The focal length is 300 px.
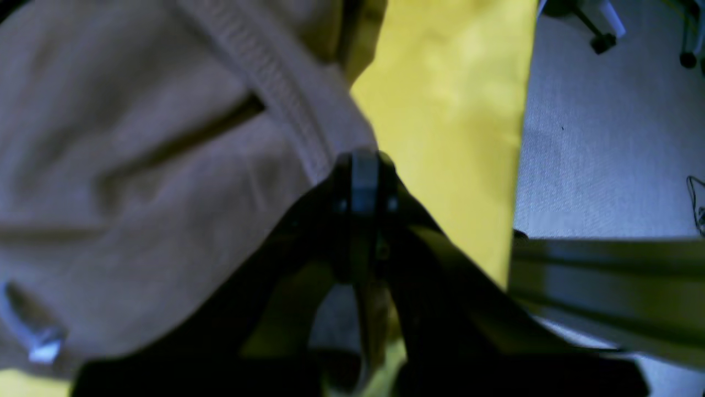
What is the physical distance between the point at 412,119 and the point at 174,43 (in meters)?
0.113

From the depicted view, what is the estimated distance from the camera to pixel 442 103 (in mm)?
155

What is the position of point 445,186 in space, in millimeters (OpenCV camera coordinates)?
(42, -7, 145)

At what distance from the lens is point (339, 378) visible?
0.112m

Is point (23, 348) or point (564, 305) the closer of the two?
point (23, 348)

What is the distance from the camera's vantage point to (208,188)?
122mm

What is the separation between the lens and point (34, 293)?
0.109 m

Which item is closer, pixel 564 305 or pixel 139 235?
pixel 139 235

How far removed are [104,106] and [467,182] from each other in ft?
0.532

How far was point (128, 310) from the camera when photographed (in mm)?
113

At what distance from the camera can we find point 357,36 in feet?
0.500

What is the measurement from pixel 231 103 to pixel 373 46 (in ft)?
0.256

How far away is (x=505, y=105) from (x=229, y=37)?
140 mm

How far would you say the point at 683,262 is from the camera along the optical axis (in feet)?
0.515

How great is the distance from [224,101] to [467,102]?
11.9cm

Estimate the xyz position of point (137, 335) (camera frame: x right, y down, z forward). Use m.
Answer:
(-0.084, 0.051, 0.112)

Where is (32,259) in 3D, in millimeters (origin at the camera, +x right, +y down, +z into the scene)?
(-122, 22, 110)

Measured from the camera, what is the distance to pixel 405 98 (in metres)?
0.153

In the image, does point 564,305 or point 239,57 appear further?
point 564,305

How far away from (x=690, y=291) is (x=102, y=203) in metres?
0.281

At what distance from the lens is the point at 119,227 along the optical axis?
0.116m
